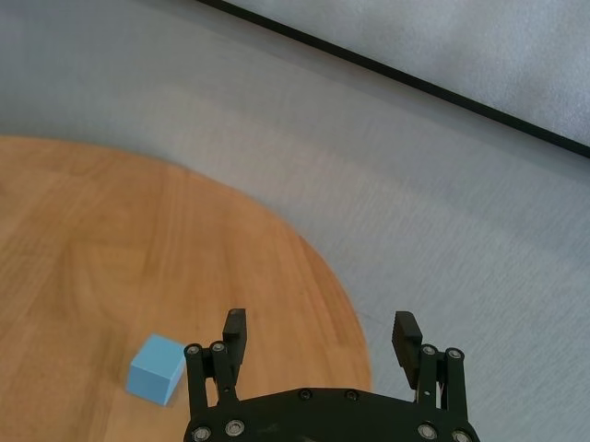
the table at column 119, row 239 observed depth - 38.9 cm
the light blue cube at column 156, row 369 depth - 24.2 cm
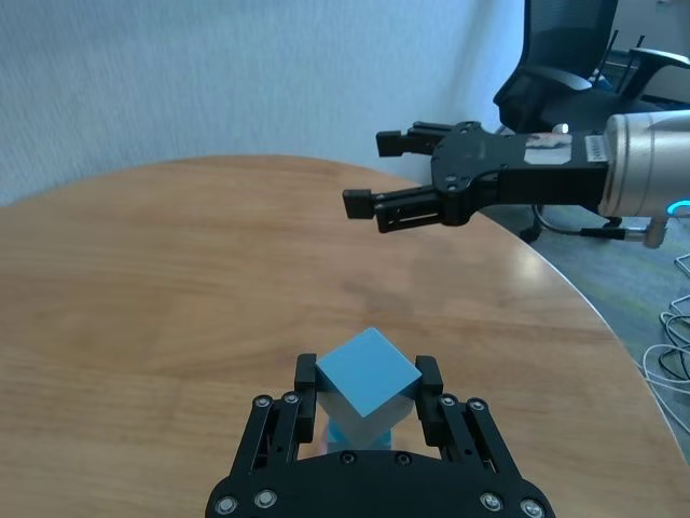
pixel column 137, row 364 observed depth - 28.4 cm
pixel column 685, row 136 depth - 21.3 cm
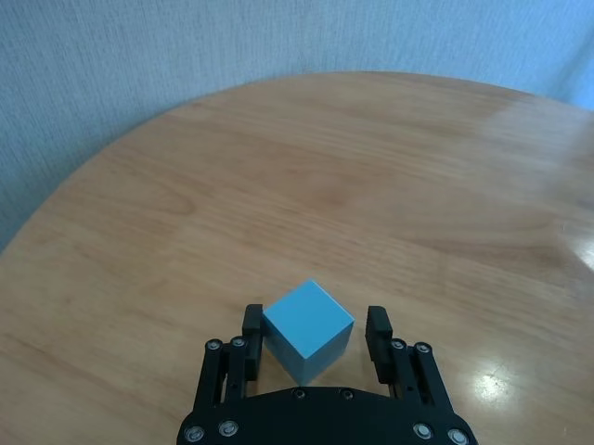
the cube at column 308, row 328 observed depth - 15.9 cm
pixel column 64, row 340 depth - 18.2 cm
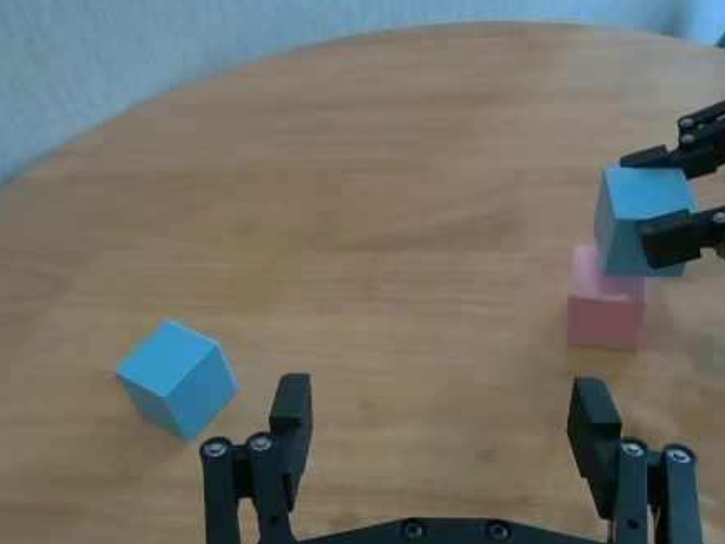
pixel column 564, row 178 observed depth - 36.4 cm
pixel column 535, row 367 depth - 26.9 cm
